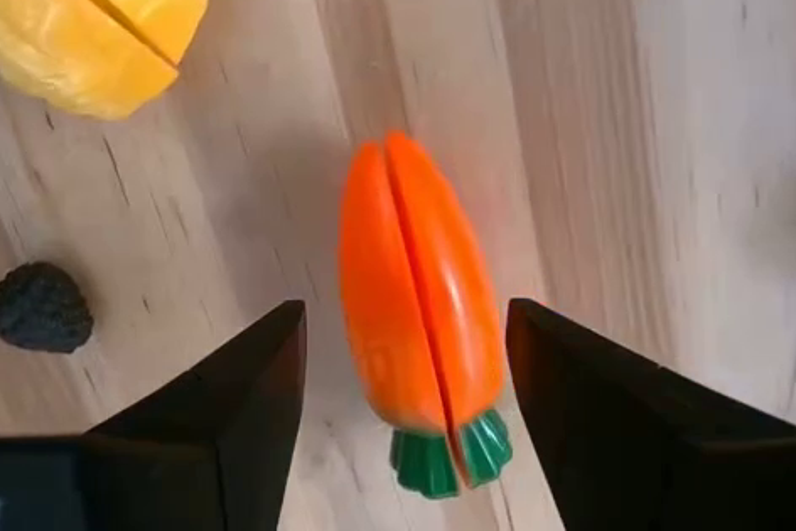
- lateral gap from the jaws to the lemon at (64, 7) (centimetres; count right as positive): -6
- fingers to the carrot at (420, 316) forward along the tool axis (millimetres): 12
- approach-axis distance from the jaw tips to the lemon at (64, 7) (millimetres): 7
